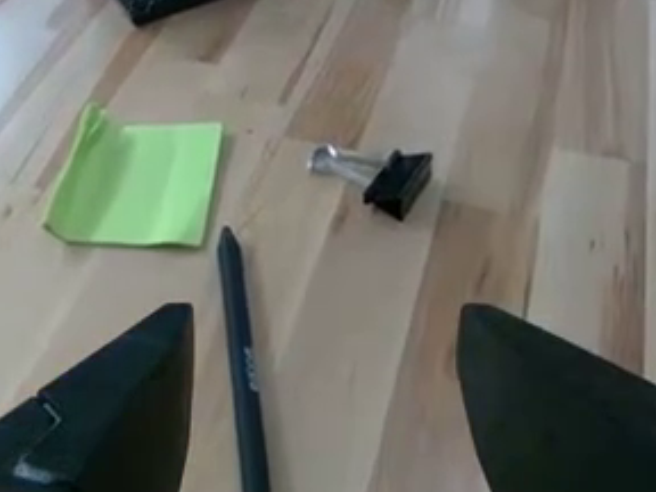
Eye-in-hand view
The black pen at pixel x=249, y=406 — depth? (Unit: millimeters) I'd estimate 272 mm.
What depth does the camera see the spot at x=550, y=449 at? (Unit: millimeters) Depth: 83 mm.
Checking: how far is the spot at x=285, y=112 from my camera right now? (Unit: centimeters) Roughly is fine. It's 38 cm away.
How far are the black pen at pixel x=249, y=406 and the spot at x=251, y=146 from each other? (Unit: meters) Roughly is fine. It's about 0.14 m.
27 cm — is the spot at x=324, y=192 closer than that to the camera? no
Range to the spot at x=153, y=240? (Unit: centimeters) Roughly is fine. I'd estimate 32 cm.
